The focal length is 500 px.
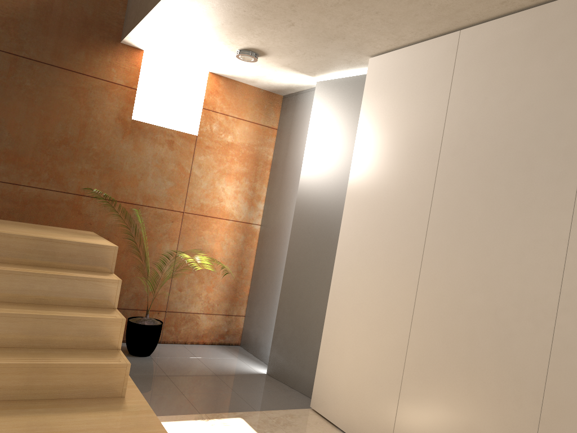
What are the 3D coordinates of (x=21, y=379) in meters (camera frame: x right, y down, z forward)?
(-1.29, 0.78, 2.41)

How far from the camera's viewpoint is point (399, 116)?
3155mm

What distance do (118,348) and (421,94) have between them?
2.33m

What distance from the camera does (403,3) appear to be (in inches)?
105

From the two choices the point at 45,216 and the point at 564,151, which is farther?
the point at 45,216

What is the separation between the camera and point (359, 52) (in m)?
3.48

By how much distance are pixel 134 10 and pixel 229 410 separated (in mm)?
3032

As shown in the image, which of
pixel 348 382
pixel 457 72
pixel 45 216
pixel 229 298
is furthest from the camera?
pixel 229 298

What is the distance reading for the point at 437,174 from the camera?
2.81 meters

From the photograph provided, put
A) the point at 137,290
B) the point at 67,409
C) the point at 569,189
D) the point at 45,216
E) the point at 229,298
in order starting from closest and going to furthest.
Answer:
the point at 569,189
the point at 67,409
the point at 45,216
the point at 137,290
the point at 229,298

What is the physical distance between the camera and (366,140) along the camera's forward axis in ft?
11.2

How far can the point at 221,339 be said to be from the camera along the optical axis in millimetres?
4856

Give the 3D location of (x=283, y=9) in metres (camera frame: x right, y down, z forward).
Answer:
(-0.03, -1.24, 2.99)

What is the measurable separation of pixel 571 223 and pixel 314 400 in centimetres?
208

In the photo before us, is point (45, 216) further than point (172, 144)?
No

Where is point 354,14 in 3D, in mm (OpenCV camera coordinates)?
(381, -1171, 2897)

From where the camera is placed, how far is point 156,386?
3475 mm

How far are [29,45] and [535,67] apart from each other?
3548mm

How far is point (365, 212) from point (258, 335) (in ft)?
6.40

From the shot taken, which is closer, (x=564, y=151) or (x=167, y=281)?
(x=564, y=151)

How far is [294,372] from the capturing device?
3.95 metres

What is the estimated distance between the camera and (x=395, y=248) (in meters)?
3.00

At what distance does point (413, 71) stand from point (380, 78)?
314mm
